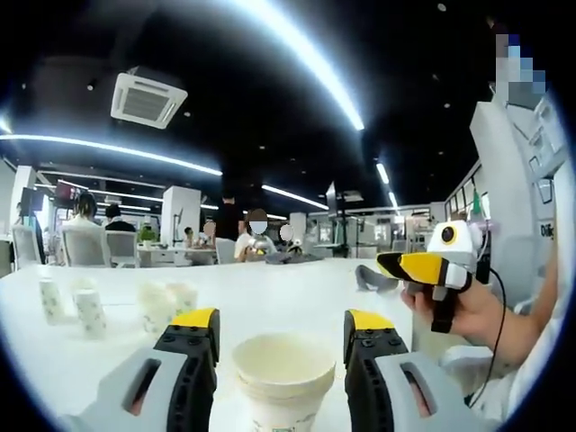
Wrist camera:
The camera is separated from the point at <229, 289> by 0.62 m.
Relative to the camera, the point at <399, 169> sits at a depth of 3.78 m.
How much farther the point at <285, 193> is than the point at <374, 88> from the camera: 3.59 m.
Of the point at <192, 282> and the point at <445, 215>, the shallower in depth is the point at <192, 282>.
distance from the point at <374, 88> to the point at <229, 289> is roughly 2.52 m
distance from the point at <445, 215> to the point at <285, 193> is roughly 5.42 m
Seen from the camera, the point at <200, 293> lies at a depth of 0.53 m.
